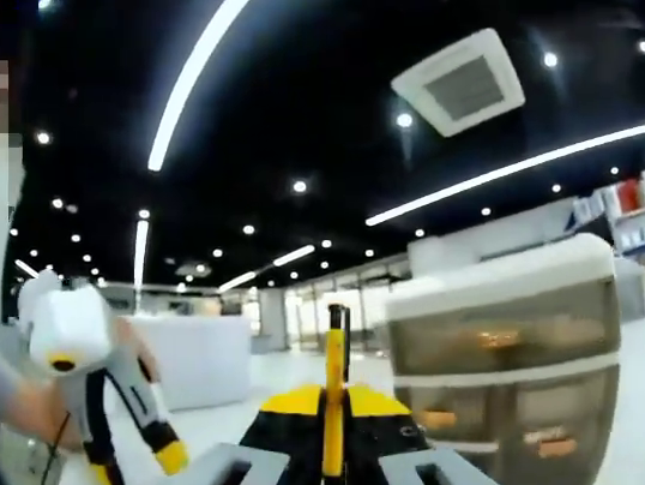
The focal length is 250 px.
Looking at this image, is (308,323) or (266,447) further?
(308,323)

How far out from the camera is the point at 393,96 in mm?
1945

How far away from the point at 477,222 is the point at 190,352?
16.922ft

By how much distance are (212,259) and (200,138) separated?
140.49 inches

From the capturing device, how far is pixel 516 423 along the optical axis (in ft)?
0.396

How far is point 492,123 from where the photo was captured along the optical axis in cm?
207.0

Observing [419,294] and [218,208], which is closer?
[419,294]

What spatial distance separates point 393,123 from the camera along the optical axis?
2.256m

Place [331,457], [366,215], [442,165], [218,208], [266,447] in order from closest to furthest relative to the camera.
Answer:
[266,447] → [331,457] → [442,165] → [218,208] → [366,215]

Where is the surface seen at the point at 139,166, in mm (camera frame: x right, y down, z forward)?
(-2156, -956, 2344)

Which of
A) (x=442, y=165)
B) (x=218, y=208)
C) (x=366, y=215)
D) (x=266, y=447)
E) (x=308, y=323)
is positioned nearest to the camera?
(x=266, y=447)

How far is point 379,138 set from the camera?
8.145ft

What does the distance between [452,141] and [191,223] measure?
3955 millimetres

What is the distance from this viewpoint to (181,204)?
10.775 feet

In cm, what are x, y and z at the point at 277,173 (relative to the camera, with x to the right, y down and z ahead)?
(-54.6, -83.9, 297.6)

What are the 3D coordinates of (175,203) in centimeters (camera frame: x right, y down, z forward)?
(-212.7, -61.0, 323.3)

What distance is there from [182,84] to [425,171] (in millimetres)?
2820

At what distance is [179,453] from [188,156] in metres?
2.934

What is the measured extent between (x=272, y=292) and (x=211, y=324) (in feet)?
16.946

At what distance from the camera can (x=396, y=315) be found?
0.235m

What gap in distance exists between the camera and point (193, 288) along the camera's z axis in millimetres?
5577

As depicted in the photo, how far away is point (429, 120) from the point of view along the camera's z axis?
6.279 ft

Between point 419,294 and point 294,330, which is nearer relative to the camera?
point 419,294
